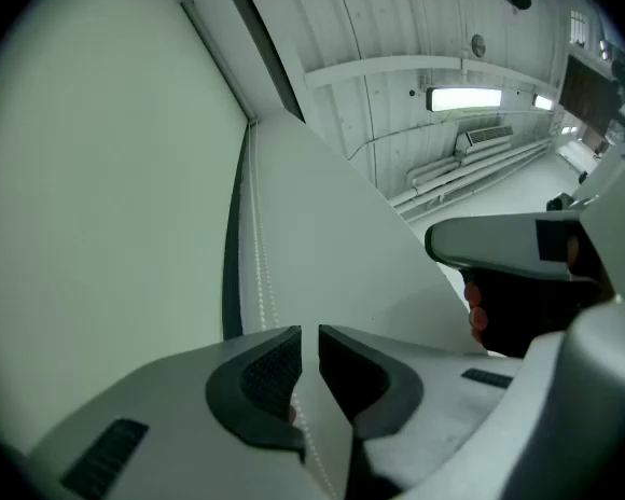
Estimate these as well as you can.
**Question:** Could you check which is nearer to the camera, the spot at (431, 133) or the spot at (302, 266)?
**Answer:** Weighing the spot at (431, 133) against the spot at (302, 266) for camera distance, the nearer is the spot at (302, 266).

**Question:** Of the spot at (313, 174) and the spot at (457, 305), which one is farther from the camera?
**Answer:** Of the spot at (457, 305) and the spot at (313, 174), the more distant from the viewpoint is the spot at (313, 174).

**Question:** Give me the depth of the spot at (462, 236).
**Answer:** Looking through the camera, the spot at (462, 236) is about 7.6 centimeters away.

